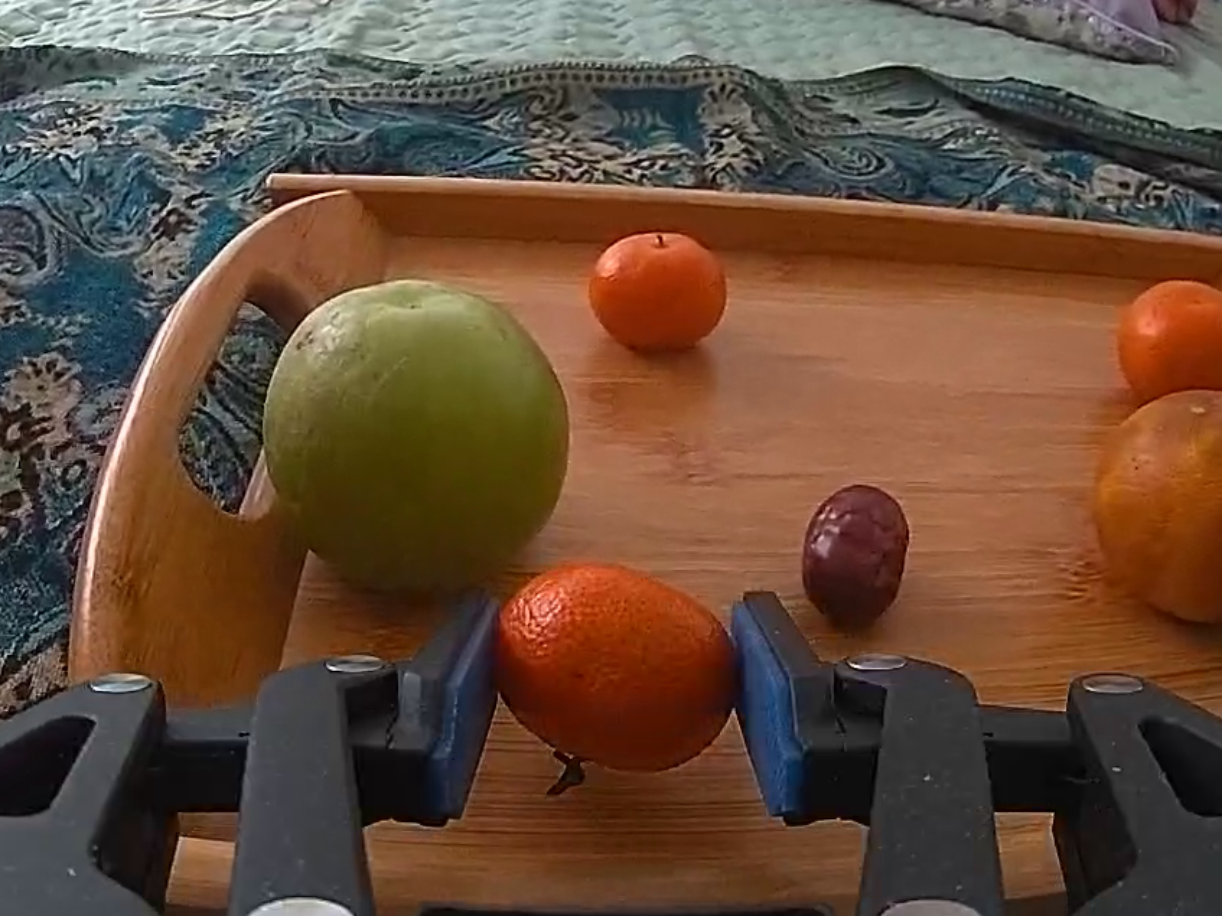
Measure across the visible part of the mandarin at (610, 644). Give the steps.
Actual span ≈ 2.9 cm
Edge pixels: (593, 563), (638, 773)
Span in the image = √((638 − 593)² + (773 − 563)²) = 215 px
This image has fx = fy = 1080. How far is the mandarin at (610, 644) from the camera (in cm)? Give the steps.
Distance from the camera = focal length × actual span / span in the image = 1080 × 2.9 / 215 = 14.6 cm
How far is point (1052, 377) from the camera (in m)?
0.297
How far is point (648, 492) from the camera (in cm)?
24.0
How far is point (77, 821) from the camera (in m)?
0.068
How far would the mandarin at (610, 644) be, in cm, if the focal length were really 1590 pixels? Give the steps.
Distance from the camera = focal length × actual span / span in the image = 1590 × 2.9 / 215 = 21.4 cm
